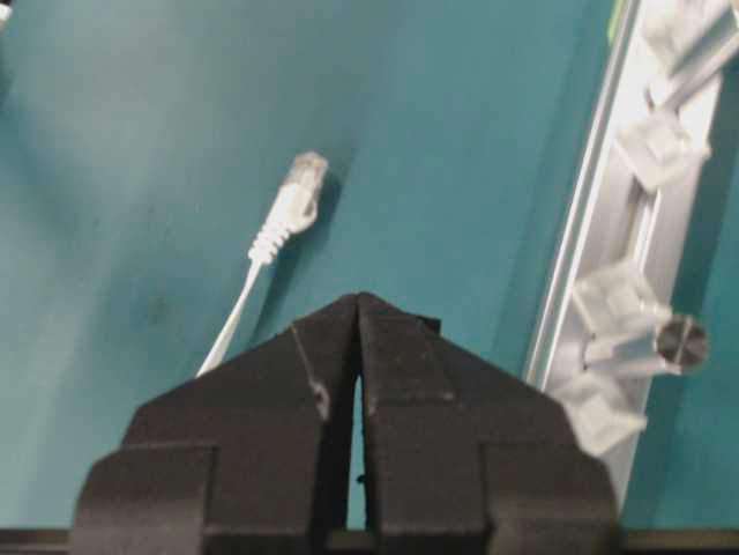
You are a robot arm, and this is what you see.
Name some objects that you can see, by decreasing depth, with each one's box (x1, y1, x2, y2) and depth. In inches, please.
- white ethernet cable: [196, 151, 328, 377], 9.1 in
- metal rail fixture: [527, 0, 739, 503], 8.2 in

